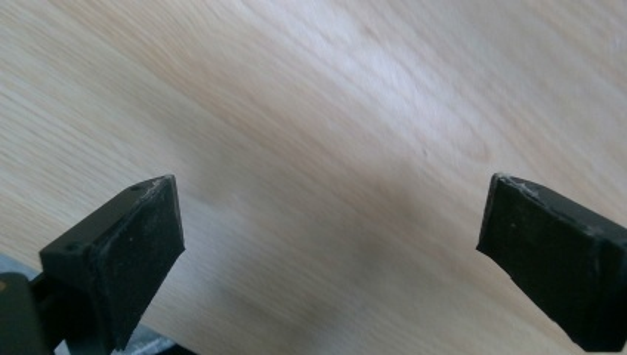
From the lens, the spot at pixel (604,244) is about 58 mm away.
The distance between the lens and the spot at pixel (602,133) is 110 mm.
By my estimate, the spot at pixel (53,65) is 98 mm from the camera.
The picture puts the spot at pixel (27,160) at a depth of 102 mm.
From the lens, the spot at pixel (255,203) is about 108 mm away.
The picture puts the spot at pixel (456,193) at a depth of 110 mm.
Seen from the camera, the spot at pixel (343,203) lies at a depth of 109 mm.
